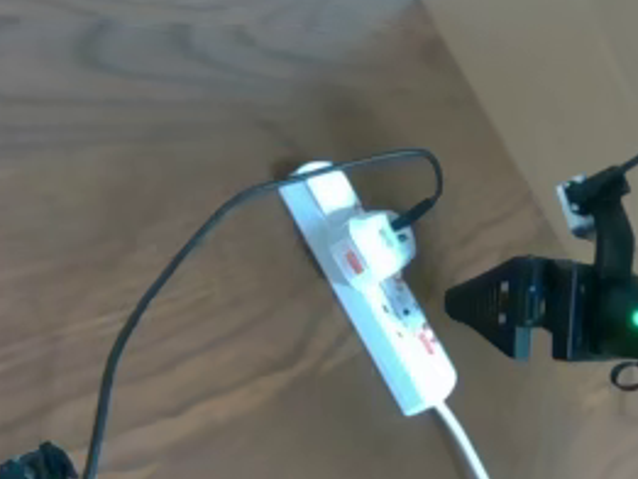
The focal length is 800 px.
The socket at pixel (375, 292) lies at a distance from the spot at pixel (167, 101) of about 21 cm.
Taking the spot at pixel (182, 431) as the reference, the spot at pixel (211, 267) is farther away by 8 cm.
The spot at pixel (177, 111) lies at roughly 60 cm from the camera.
The spot at pixel (543, 120) has a depth from the camera of 93 cm.
The distance of the spot at pixel (272, 211) from the spot at pixel (162, 182) is about 10 cm.
In camera coordinates, the spot at pixel (272, 211) has a depth of 62 cm.
Along the camera's viewing axis, the spot at pixel (167, 101) is 59 cm out.
